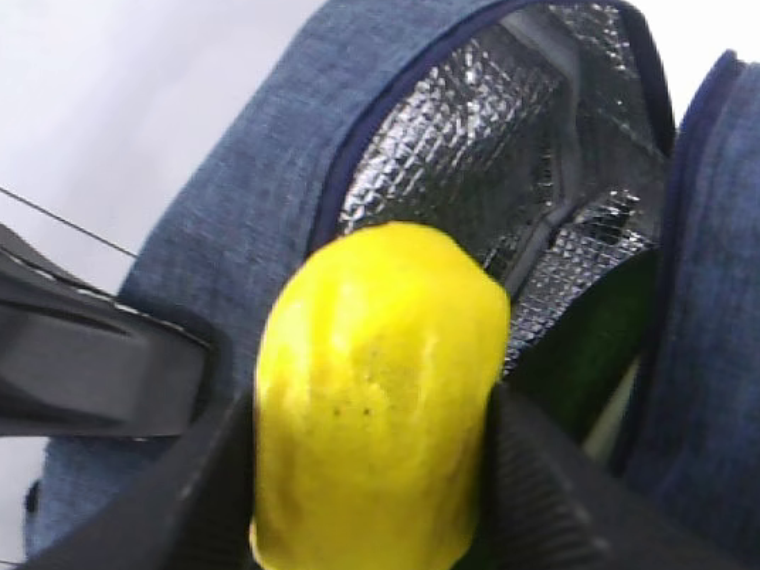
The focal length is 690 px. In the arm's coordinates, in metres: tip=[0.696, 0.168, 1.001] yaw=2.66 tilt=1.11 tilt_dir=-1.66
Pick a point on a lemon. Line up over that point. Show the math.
Lemon: at (376, 420)
Going straight down, the gripper lands at: (365, 439)
Offset right in the image ≈ 0.013 m
Offset up in the image ≈ -0.003 m
Image right, in the arm's axes = (cos(yaw), sin(yaw)) = (cos(2.66), sin(2.66)) = (-0.886, 0.463)
Image up, in the arm's axes = (-sin(yaw), cos(yaw)) = (-0.463, -0.886)
Move = offset right × image right + offset up × image up = 0.013 × (-0.886, 0.463) + (-0.003) × (-0.463, -0.886) = (-0.010, 0.009) m
Goal = tip + move = (0.696, 0.168) + (-0.010, 0.009) = (0.686, 0.177) m
Distance to move = √((-0.010)² + 0.009²) = 0.013 m
Lined up already (within 0.02 m)? 0.013 < 0.02, so yes
